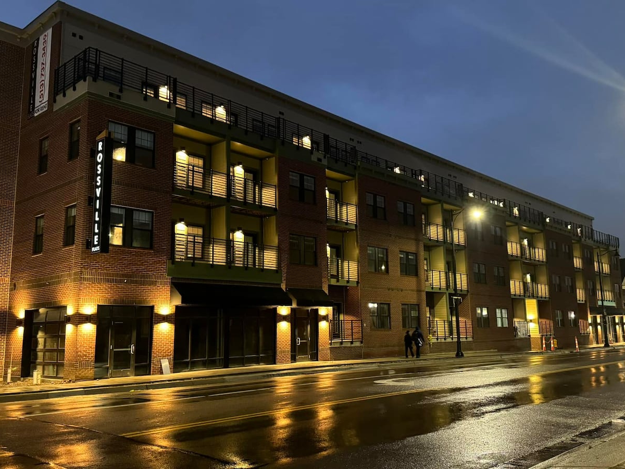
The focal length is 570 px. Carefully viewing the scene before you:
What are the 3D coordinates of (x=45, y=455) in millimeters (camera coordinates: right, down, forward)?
(-3816, 3166, 8257)

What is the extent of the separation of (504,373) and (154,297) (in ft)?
46.8

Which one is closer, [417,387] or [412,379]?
[417,387]

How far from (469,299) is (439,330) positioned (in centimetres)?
459

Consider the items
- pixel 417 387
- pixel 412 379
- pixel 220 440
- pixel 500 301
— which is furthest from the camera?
pixel 500 301

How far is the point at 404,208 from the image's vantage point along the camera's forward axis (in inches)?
1550

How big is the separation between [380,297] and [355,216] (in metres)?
5.39

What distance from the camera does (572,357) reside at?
113 ft

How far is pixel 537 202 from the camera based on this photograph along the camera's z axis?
64480 millimetres

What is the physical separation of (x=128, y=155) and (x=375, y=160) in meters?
21.5

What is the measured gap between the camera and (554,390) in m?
15.6

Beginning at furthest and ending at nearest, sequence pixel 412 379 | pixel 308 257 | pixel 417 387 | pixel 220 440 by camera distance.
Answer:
1. pixel 308 257
2. pixel 412 379
3. pixel 417 387
4. pixel 220 440

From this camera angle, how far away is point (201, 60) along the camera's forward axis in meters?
30.7

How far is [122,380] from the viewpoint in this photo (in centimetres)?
2080

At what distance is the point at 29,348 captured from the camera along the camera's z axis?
2443 centimetres

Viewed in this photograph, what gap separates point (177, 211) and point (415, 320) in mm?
19050

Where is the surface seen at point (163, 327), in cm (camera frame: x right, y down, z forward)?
(-620, 389, 2394)

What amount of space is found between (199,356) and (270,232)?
24.6 feet

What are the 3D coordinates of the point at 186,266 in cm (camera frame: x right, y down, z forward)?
(-549, 137, 2492)

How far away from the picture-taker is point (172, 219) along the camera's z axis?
26.5 meters

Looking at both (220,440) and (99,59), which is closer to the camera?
(220,440)

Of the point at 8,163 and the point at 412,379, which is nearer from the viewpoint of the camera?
the point at 412,379

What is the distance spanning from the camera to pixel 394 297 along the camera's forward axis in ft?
121
